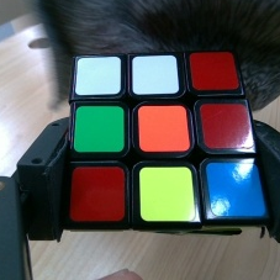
narrower than 40 mm, the puzzle cube at (x=163, y=137)? (yes/no)
Answer:
No
